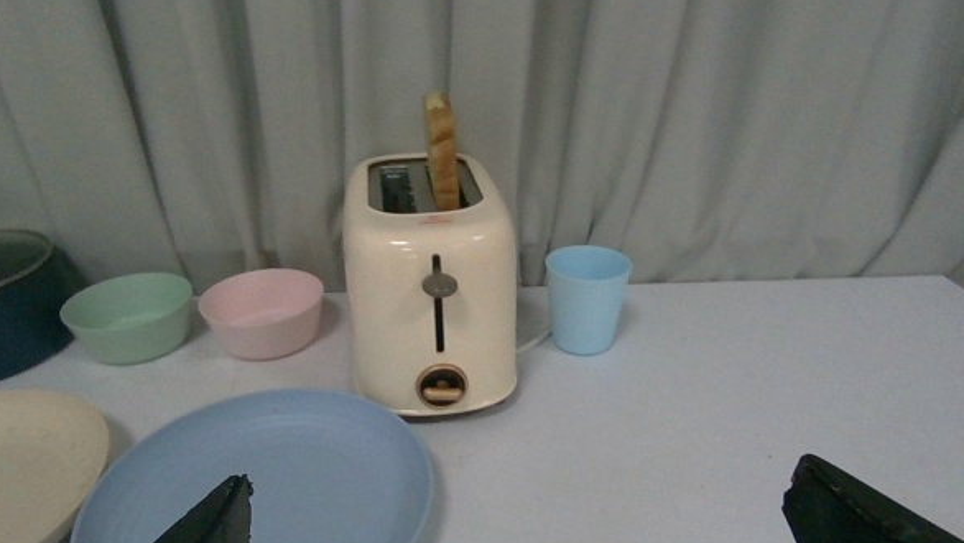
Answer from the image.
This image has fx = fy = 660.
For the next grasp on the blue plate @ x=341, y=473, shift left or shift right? left
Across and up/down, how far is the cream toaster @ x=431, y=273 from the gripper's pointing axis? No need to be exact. left: 14 millimetres, then down: 126 millimetres
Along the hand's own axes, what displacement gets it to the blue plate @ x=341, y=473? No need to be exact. left: 80 millimetres, then down: 259 millimetres, then forward: 287 millimetres
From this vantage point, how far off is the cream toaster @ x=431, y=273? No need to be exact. 460 millimetres
